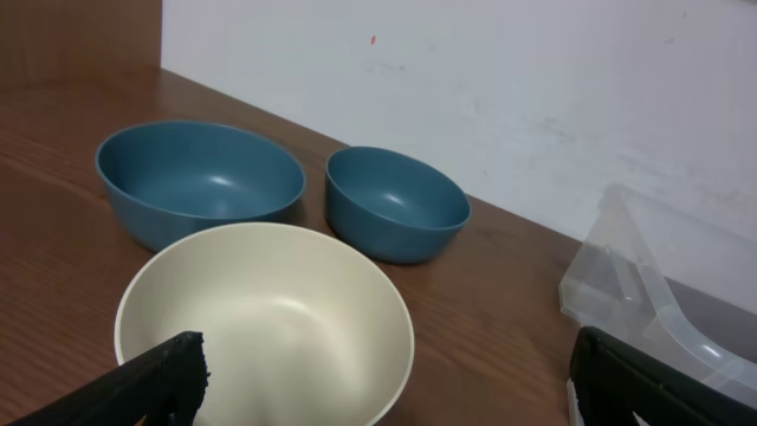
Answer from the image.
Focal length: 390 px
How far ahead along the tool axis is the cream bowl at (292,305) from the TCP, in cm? ~16.7 centimetres
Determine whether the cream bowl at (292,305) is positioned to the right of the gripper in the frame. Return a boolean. false
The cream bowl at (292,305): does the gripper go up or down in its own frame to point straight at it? down
